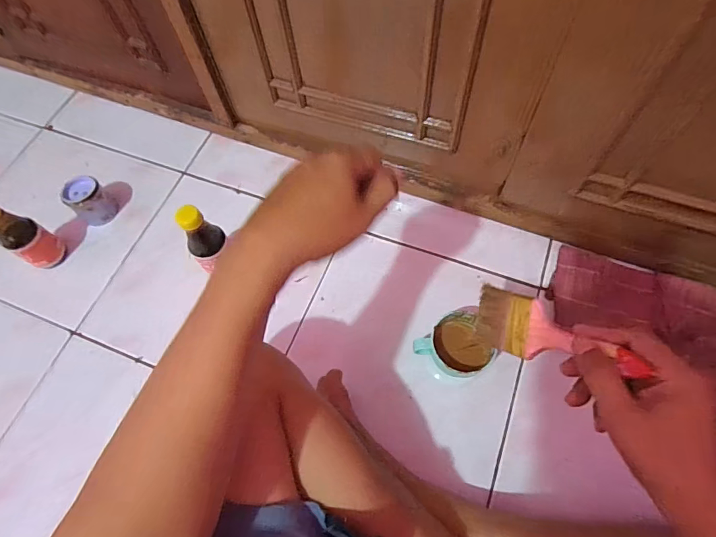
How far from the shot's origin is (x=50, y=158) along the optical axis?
2.623 ft

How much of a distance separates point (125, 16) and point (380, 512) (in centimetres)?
73.7

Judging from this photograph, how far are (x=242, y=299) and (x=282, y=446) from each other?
0.571 ft

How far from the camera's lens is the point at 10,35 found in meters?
0.800

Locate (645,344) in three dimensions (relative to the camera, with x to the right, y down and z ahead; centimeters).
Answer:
(20.9, 5.6, 31.6)

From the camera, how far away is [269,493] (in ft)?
1.122

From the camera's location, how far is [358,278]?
647mm

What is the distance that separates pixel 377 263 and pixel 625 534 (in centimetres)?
41.9

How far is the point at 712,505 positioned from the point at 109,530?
36.4 cm

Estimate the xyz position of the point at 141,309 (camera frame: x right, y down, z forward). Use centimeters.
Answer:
(-33.4, 6.2, 66.7)

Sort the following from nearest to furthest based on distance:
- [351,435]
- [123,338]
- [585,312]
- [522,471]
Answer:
[351,435] < [522,471] < [585,312] < [123,338]

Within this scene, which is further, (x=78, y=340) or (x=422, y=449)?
(x=78, y=340)

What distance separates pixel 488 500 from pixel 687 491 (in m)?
0.272

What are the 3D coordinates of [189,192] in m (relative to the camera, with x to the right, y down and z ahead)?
(-0.281, -0.126, 0.721)

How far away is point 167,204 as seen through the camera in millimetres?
711

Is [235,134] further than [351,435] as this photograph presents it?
Yes

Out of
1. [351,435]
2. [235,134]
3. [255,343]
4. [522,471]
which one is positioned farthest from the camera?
[235,134]

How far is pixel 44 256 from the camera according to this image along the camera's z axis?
0.666 m

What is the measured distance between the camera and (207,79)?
2.197 feet

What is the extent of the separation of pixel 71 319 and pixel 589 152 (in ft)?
2.622

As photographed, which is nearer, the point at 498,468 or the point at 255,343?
the point at 255,343

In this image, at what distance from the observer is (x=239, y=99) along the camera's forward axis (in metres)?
0.691

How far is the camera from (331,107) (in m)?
0.647
